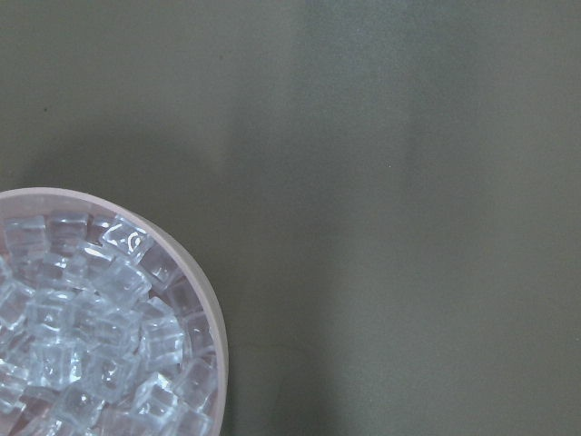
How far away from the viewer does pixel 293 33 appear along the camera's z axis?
0.998ft

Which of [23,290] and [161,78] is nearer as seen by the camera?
[23,290]

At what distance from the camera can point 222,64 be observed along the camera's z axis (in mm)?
310

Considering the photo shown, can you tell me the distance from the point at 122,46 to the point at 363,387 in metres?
0.310

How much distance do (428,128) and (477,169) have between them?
0.045 metres

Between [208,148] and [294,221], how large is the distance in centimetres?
8.4

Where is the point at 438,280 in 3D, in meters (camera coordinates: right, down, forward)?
(0.104, 0.045, 0.296)

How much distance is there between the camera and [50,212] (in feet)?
0.856

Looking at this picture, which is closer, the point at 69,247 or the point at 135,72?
the point at 69,247

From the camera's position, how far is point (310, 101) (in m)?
0.303

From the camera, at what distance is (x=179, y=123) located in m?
0.314

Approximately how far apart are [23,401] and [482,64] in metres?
0.380

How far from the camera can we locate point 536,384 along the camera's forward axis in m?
0.291

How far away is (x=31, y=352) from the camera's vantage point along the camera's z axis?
0.800ft

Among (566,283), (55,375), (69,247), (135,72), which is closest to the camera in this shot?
(55,375)

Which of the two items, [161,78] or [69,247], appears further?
[161,78]

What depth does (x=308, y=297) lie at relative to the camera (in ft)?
1.004

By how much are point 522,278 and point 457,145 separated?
0.335ft

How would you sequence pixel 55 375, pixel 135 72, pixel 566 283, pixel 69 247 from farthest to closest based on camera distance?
pixel 135 72 > pixel 566 283 > pixel 69 247 > pixel 55 375

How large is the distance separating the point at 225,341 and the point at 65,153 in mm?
199

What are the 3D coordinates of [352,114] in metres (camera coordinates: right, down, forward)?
(0.044, -0.073, 0.300)

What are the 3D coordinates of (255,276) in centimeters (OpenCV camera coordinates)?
(-2.7, 4.4, 31.0)

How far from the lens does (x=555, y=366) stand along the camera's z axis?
289 mm
